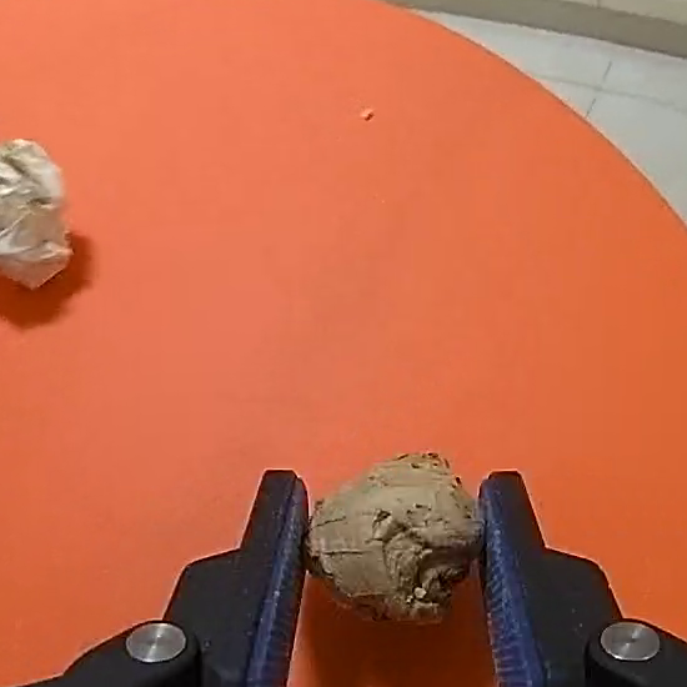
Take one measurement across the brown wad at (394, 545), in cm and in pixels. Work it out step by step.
Actual size ~ 2.4 cm
Opposite edges: (394, 457), (394, 621)
Apparent size = 621 - 457 = 164 px
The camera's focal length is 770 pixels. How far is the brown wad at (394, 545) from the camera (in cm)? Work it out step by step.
Depth = focal length * actual size / apparent size = 770 * 2.4 / 164 = 11.3 cm
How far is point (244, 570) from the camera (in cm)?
9.3
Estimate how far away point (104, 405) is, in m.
0.153
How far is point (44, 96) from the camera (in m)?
0.236
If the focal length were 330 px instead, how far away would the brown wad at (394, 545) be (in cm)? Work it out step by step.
Depth = focal length * actual size / apparent size = 330 * 2.4 / 164 = 4.8 cm
